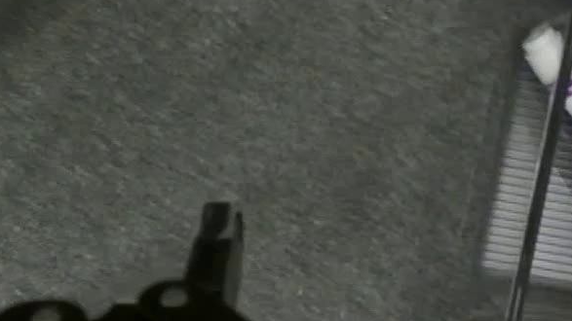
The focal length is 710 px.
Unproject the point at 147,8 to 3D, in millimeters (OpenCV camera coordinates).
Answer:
(-49, -54, 255)

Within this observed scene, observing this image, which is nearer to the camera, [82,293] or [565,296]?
[82,293]

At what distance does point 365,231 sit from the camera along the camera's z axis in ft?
0.892

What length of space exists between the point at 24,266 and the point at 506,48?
0.196m

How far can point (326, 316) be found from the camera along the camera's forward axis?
10.78 inches

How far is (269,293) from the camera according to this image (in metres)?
0.270

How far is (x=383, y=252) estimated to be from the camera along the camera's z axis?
0.274m

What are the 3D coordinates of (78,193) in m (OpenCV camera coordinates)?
(-0.074, 0.012, 0.259)

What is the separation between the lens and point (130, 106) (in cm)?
25.7

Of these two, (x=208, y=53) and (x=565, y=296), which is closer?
(x=208, y=53)

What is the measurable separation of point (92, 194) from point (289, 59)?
0.284 feet

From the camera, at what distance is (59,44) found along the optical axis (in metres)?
0.252

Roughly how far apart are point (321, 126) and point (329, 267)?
5.4cm

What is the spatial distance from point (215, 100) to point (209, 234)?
12.7 centimetres

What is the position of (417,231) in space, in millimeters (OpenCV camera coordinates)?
(51, 28, 274)

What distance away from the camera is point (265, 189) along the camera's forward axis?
26.6cm

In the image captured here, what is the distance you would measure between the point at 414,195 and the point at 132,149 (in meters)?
0.107

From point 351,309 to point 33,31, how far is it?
0.154 meters

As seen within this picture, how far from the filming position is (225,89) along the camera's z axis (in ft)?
0.853

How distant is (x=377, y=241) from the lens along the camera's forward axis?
273 millimetres
